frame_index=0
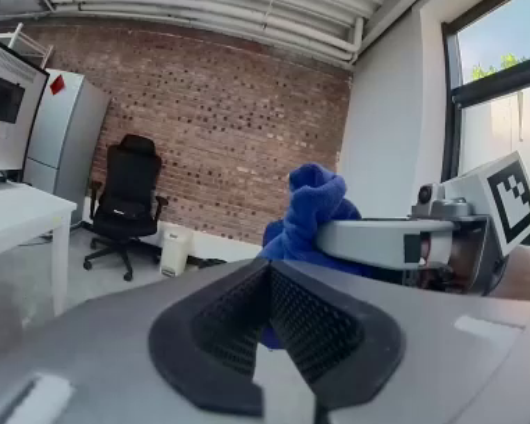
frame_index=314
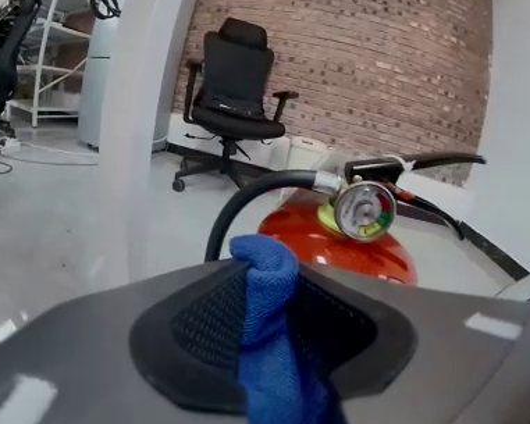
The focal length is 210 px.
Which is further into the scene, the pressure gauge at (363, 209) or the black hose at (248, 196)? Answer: the black hose
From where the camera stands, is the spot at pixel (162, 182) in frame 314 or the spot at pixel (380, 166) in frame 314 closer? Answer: the spot at pixel (380, 166) in frame 314
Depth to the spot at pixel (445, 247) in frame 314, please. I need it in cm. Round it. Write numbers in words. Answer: one hundred fifteen centimetres
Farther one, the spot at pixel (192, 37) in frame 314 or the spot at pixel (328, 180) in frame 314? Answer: the spot at pixel (192, 37) in frame 314
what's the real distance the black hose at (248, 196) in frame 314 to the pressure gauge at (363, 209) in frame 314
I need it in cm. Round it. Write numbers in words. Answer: eight centimetres
